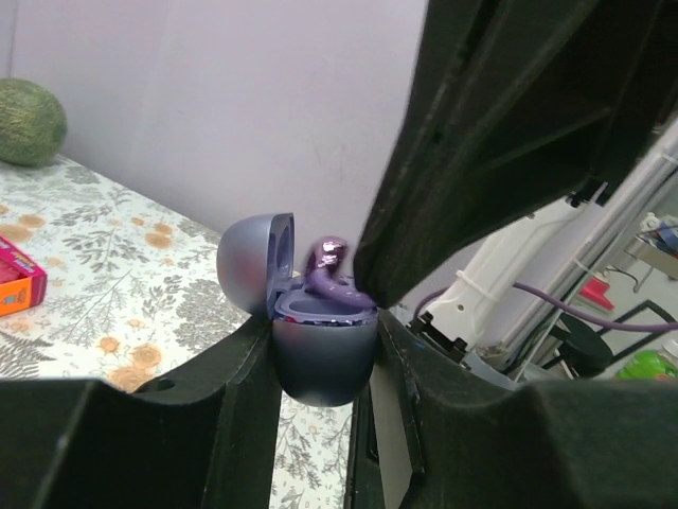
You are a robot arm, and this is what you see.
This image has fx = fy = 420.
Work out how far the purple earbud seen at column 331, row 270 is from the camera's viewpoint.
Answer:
120mm.
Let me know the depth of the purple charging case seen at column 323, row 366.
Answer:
99mm.
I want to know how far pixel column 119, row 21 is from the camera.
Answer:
664mm.
